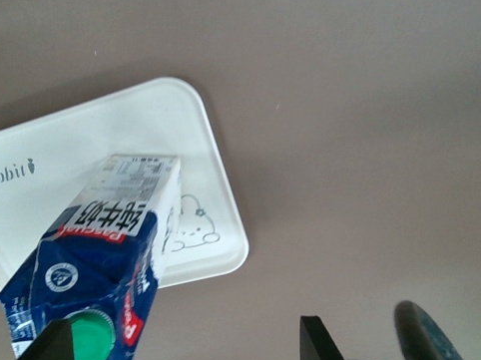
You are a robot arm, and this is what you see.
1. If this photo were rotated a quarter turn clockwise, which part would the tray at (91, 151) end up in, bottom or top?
Top
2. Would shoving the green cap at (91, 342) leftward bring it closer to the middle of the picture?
No
